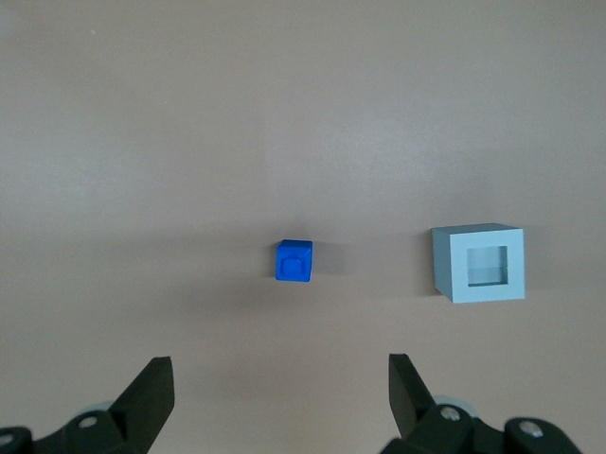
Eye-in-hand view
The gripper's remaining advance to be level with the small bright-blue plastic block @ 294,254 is 324 mm.
